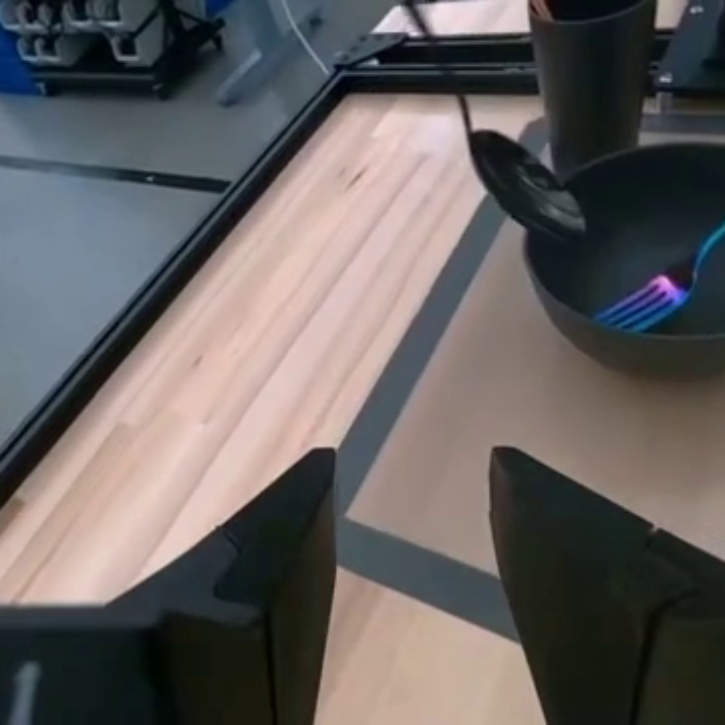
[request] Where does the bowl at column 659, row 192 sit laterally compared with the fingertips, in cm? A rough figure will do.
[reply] Around 17 cm to the right.
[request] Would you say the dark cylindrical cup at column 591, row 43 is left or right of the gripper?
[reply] Right for the dark cylindrical cup at column 591, row 43.
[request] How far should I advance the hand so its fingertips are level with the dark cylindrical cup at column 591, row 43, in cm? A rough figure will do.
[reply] Estimated 33 cm.
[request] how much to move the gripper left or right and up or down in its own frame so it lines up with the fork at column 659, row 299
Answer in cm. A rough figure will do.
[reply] Move 16 cm to the right and 3 cm down.
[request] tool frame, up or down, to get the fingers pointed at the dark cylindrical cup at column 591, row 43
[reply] Shift up.
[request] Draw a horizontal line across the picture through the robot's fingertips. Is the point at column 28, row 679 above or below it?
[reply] The point at column 28, row 679 appears below the robot's fingertips in the picture.
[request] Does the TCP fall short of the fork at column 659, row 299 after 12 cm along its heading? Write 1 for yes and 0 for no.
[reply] 1
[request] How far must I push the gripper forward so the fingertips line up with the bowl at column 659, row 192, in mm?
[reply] Still 302 mm.
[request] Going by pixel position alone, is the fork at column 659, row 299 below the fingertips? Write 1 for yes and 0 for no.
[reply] 0.
